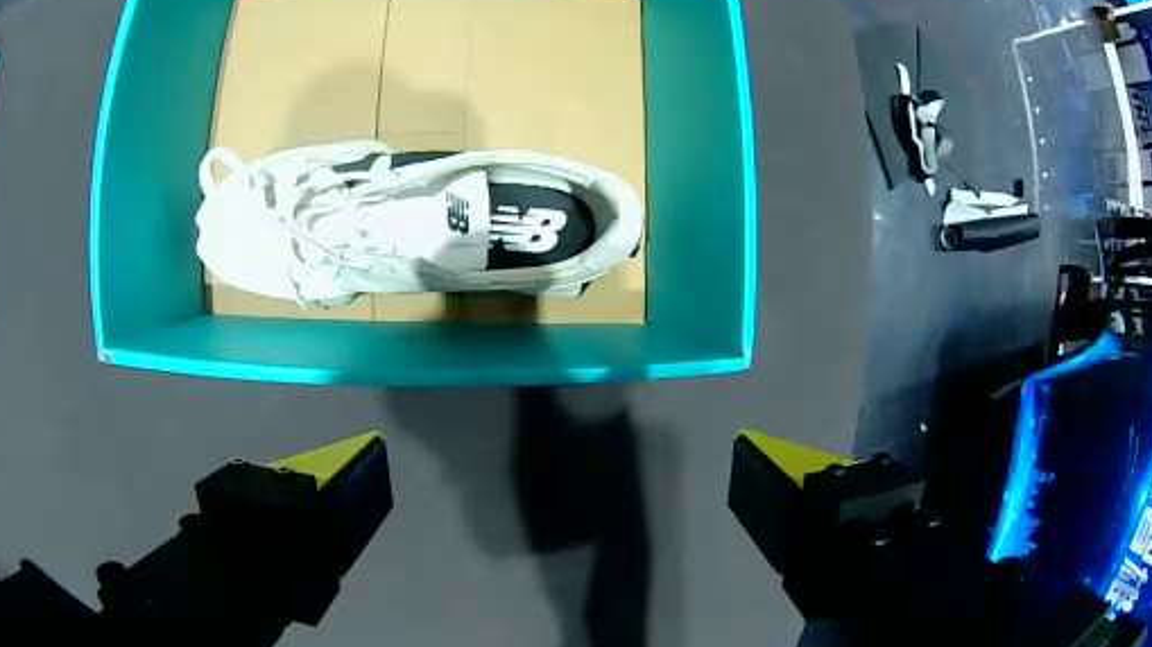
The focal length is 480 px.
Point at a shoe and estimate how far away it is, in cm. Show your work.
Position in the image: (320, 225)
Endpoints: (419, 154), (419, 290)
Size in the image = 290 - 154 = 136 px
Real size: about 7.3 cm
Distance = focal length * real size / size in the image = 480 * 7.3 / 136 = 25.8 cm
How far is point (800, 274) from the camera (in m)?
0.417
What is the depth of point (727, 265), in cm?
26.0
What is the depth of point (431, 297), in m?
0.339
